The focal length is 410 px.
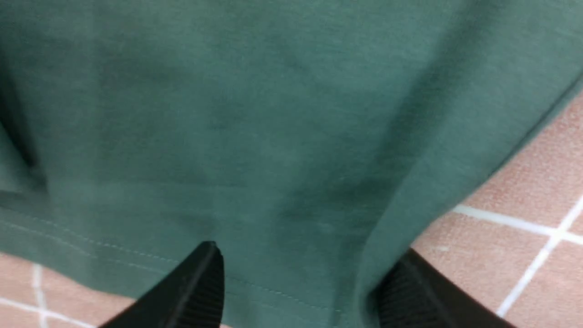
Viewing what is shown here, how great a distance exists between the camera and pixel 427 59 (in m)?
0.095

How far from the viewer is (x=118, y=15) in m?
0.101

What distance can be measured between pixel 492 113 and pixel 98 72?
99mm

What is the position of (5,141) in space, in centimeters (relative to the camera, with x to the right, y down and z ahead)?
(-8.3, -0.8, 11.9)

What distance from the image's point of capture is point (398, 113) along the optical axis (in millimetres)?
102

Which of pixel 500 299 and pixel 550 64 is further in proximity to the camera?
pixel 500 299

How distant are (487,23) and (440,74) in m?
0.014

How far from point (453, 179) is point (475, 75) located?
0.086 ft

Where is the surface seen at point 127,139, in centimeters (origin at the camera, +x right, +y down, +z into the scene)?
(-4.7, -0.8, 11.7)

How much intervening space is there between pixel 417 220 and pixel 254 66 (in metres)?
0.060

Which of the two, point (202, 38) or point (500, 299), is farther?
point (500, 299)

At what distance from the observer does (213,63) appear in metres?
0.103

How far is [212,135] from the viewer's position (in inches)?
4.45

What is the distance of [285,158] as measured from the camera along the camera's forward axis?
112 mm

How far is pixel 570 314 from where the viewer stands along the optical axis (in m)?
0.122

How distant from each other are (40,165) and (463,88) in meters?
0.122

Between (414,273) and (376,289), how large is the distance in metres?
0.029

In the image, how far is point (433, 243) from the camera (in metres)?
0.119

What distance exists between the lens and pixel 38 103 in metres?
0.115

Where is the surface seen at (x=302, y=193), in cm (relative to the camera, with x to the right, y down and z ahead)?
(0.3, 0.7, 11.7)

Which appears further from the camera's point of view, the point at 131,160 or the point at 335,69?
the point at 131,160
